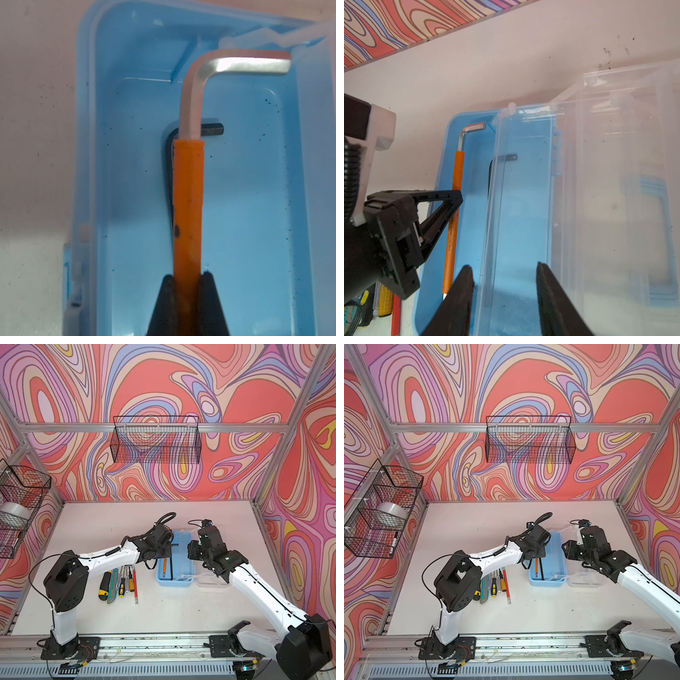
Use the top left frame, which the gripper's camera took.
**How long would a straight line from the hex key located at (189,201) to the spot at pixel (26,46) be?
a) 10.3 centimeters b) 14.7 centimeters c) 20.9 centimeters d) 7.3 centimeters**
b) 14.7 centimeters

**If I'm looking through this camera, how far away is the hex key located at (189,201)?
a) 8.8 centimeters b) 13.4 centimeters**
a) 8.8 centimeters

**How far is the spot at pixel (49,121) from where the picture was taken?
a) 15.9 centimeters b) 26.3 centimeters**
a) 15.9 centimeters

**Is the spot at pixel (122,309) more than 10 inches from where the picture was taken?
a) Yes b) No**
b) No

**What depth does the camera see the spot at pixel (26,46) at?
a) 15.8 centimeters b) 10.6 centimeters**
a) 15.8 centimeters

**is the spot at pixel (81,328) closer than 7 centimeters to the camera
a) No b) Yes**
a) No

